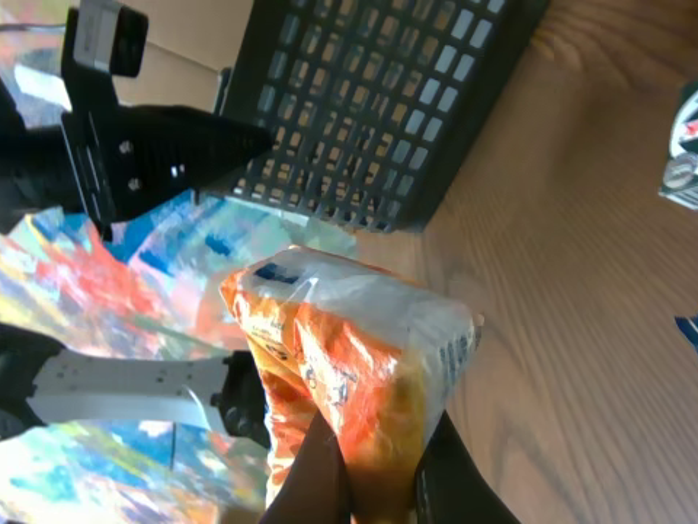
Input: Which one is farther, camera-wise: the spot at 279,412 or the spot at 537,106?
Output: spot at 537,106
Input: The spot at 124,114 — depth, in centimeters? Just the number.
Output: 28.2
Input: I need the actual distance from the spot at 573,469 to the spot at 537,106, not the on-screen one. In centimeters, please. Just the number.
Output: 30.6
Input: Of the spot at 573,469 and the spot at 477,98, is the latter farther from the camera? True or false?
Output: True.
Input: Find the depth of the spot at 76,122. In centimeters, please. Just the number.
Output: 28.3
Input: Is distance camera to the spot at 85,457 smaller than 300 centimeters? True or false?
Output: True.
